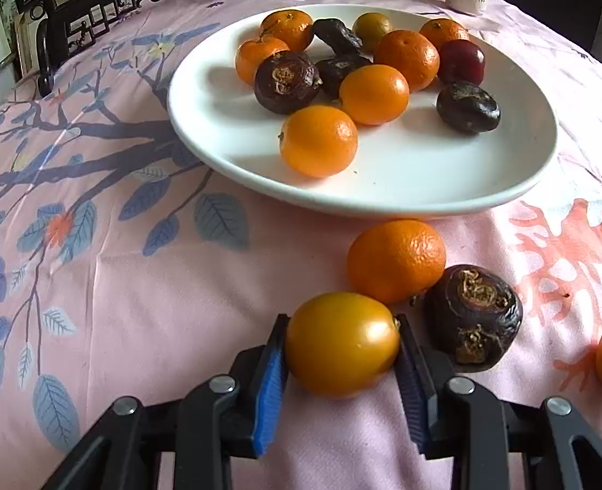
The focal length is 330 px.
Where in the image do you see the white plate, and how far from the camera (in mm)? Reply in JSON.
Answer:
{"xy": [449, 187], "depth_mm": 158}

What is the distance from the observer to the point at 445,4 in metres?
0.37

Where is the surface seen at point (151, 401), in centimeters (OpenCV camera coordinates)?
(-6.1, 6.2, 11.3)

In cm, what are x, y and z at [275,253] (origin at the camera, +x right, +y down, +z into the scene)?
(-1.1, 0.4, 14.7)

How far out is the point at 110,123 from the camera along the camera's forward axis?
22.1 cm

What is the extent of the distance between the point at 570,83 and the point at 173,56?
1.372ft

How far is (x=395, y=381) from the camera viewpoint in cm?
11.4

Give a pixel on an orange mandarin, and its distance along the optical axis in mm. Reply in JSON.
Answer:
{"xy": [396, 260], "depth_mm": 111}

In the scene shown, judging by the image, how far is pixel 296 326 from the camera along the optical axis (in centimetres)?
10.1

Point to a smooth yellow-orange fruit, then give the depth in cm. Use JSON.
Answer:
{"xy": [343, 350], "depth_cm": 9.4}

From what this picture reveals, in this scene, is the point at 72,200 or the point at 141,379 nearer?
the point at 141,379

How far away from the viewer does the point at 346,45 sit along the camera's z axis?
0.21 meters

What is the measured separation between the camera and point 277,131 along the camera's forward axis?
18.6 centimetres

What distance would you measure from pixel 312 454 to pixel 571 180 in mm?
222

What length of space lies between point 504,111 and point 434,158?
83 mm

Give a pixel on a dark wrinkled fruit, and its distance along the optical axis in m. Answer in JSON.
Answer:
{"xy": [473, 317], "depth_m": 0.107}

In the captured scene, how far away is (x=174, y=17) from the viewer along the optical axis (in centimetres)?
35.9

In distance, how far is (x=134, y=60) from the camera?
283 mm

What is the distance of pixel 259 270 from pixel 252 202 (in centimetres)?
3.9

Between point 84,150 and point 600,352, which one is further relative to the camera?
point 84,150

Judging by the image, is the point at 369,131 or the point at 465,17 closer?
the point at 369,131
